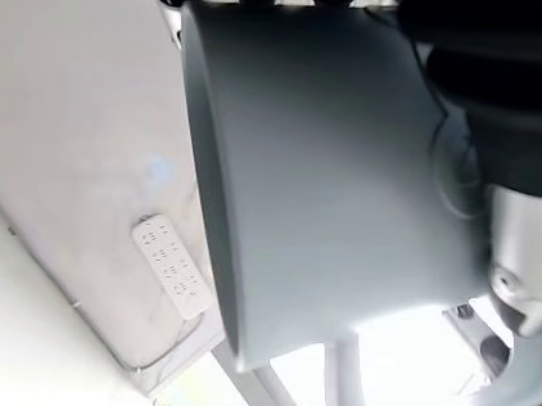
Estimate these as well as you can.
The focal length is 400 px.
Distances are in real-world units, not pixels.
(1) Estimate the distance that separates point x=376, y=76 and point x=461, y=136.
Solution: approx. 23 mm
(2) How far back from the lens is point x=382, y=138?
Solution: approx. 82 mm
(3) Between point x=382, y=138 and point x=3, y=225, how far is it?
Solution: approx. 690 mm
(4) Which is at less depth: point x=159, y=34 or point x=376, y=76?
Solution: point x=376, y=76
